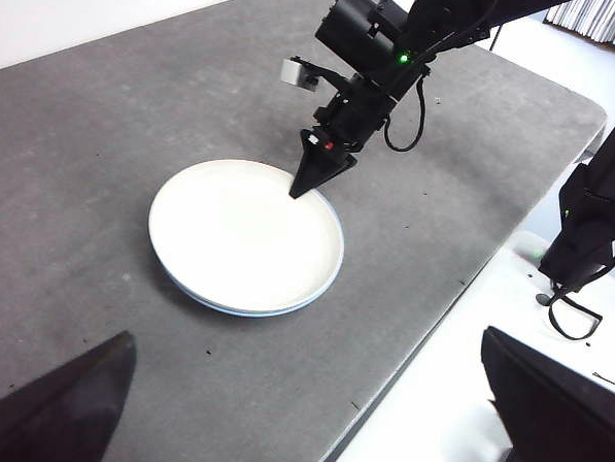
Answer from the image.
more distant of the white plate at x=242, y=234 / the desk at x=77, y=136: the desk
more distant of the point at x=575, y=413 / the blue plate at x=215, y=304: the blue plate at x=215, y=304
more distant of the point at x=497, y=188 / the point at x=511, y=364: the point at x=497, y=188
more distant of the point at x=517, y=334 / the point at x=272, y=458: the point at x=517, y=334
the point at x=29, y=298 distance from viewpoint: 50.2 cm
line length the white plate at x=242, y=234 to the desk at x=77, y=136: 32.1 cm
